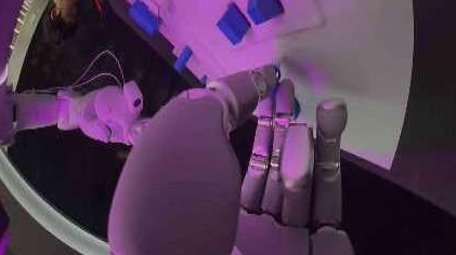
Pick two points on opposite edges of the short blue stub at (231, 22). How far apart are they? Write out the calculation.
Actual span ~ 2.0 cm
Opposite edges: (224, 13), (243, 35)
Apparent span = sqrt((243 - 224)**2 + (35 - 13)**2) = 29 px
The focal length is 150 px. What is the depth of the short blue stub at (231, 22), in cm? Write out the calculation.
Distance from the camera = focal length * actual span / apparent span = 150 * 2.0 / 29 = 10.3 cm
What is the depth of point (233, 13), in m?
0.101
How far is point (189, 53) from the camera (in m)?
0.227
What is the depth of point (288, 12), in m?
0.079
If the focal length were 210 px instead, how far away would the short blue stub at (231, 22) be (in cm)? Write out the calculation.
Distance from the camera = focal length * actual span / apparent span = 210 * 2.0 / 29 = 14.5 cm
